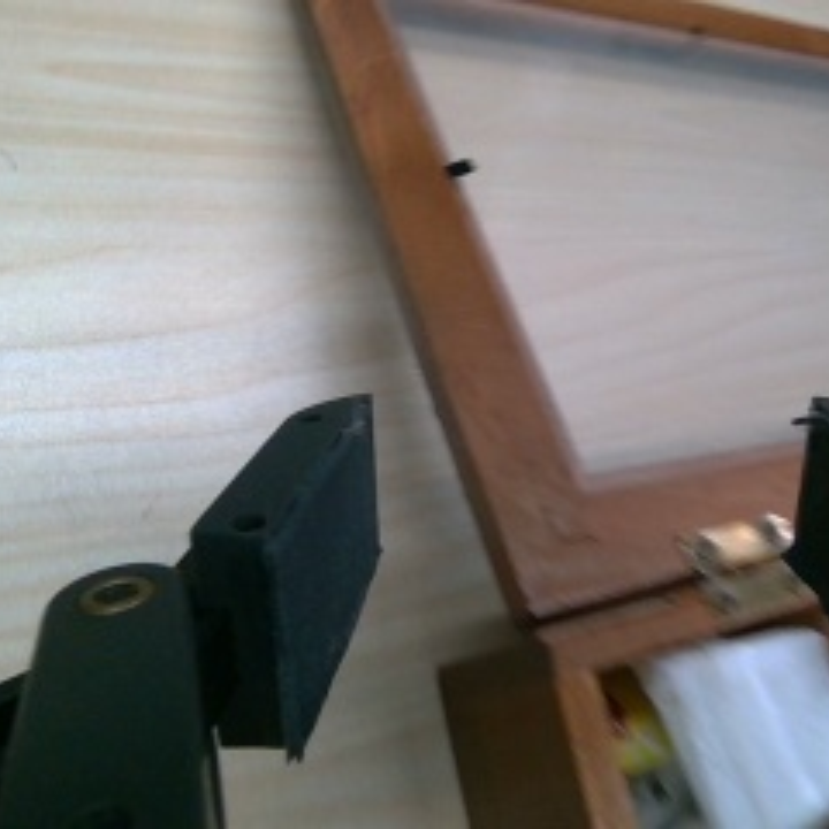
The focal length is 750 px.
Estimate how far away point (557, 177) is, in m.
0.221
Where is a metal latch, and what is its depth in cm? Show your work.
Pixel: (734, 550)
Endpoints: (730, 524), (760, 612)
Apparent size = sqrt((760 - 730)**2 + (612 - 524)**2) = 93 px
Physical size ~ 1.6 cm
Depth = focal length * physical size / apparent size = 750 * 1.6 / 93 = 12.9 cm
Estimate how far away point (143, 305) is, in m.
0.155
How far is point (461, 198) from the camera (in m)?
0.160
